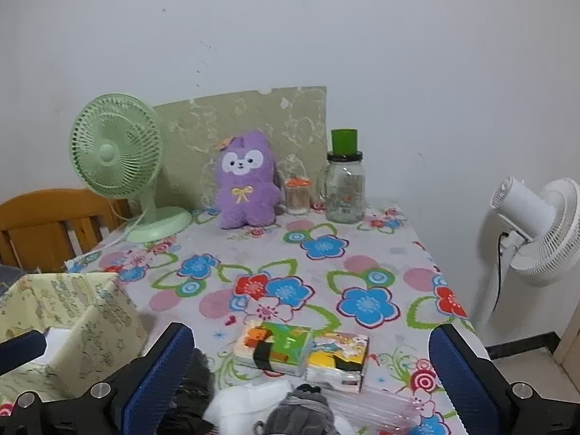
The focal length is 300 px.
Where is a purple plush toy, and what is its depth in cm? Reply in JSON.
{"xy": [246, 197], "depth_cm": 60.0}
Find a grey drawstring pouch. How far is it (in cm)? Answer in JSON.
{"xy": [298, 431], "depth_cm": 17.8}
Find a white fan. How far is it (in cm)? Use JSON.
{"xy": [550, 224], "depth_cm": 53.9}
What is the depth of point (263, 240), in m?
0.564
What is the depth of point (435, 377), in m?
0.264
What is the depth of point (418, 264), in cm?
45.8
